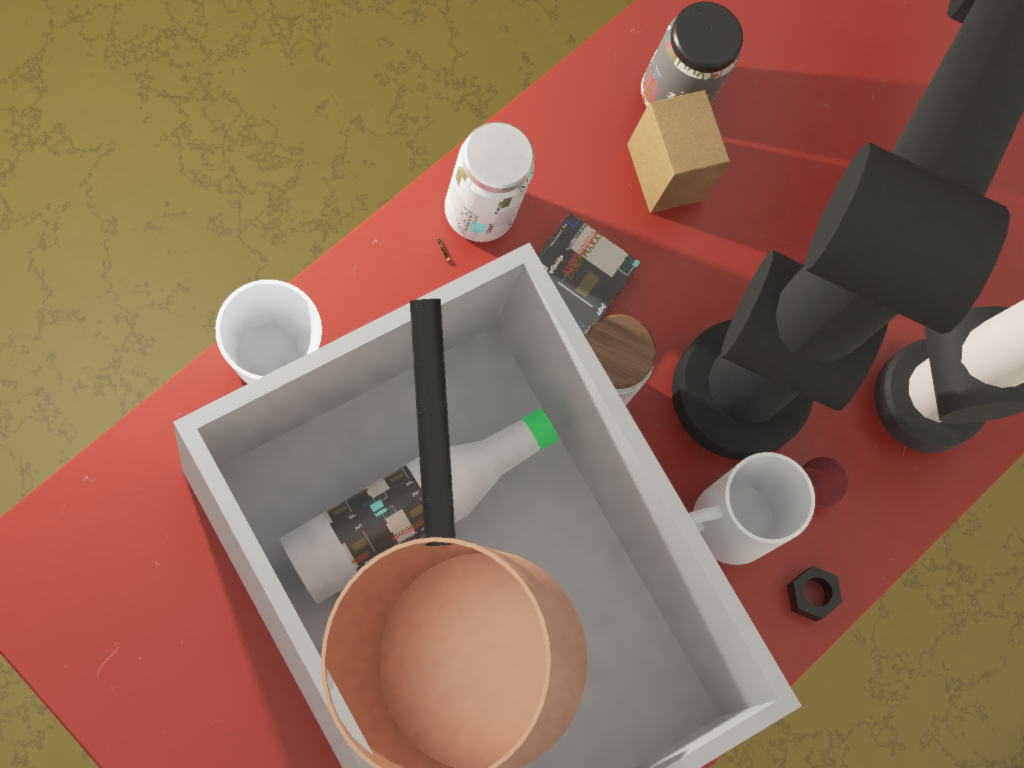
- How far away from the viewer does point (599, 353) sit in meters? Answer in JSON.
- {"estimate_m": 1.37}
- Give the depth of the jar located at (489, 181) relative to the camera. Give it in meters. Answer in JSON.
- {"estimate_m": 1.39}
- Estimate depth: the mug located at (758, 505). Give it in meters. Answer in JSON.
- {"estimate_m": 1.49}
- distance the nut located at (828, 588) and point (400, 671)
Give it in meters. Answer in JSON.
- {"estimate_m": 0.38}
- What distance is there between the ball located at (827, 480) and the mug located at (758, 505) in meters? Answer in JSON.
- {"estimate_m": 0.06}
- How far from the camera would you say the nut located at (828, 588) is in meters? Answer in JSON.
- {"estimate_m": 1.47}
